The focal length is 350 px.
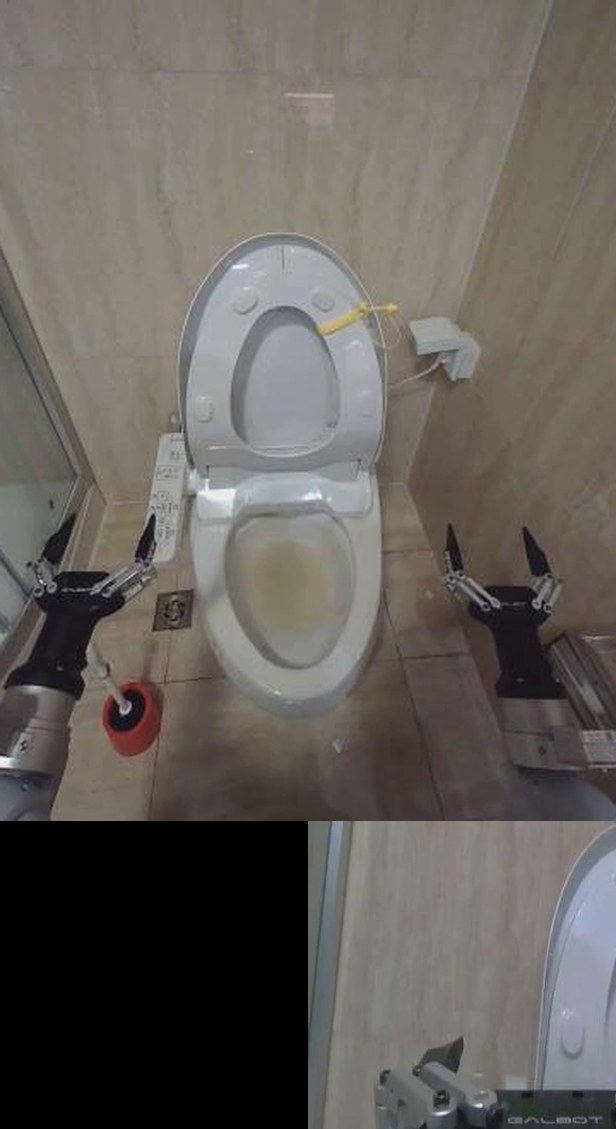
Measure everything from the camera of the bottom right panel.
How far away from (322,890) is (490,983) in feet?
1.217

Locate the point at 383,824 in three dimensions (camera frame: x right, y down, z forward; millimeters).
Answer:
(-170, -248, 787)

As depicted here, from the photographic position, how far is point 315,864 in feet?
2.454

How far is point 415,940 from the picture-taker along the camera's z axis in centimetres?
79.1

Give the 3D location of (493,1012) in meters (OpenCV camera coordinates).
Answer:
(0.072, 0.065, 0.794)

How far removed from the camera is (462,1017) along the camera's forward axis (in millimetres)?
794

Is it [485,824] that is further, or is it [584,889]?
[485,824]

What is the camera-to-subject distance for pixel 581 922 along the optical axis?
48.2 cm

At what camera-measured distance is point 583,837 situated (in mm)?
766

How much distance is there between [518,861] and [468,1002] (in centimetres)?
26.7

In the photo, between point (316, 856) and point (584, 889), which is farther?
point (316, 856)

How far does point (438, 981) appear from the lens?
2.600 feet

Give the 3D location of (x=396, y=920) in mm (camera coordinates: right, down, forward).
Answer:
(-140, -91, 792)

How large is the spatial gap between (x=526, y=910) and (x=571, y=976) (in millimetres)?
334

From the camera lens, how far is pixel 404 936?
31.21 inches

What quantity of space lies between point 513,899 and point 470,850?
12.8cm

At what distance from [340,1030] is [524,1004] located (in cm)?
39.7

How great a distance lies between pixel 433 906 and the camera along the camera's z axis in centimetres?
78.8

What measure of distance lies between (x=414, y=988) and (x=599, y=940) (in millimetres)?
443

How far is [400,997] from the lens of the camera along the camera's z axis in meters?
0.797

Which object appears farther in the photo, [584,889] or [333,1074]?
[333,1074]
